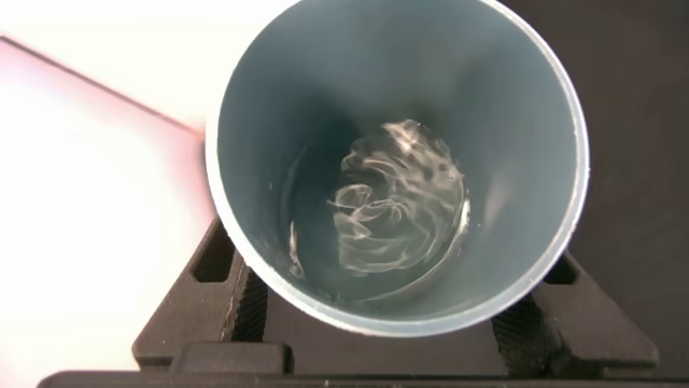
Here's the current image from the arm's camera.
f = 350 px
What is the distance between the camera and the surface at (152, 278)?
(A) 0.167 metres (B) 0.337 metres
(B)

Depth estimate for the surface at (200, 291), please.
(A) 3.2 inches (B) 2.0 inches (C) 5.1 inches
(A)

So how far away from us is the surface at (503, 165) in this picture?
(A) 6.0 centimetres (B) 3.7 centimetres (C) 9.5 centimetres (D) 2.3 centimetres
(C)

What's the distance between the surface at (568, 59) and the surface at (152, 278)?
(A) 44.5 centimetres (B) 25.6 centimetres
(A)

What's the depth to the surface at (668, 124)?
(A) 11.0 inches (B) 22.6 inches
(A)

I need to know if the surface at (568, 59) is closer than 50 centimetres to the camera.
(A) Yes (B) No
(A)

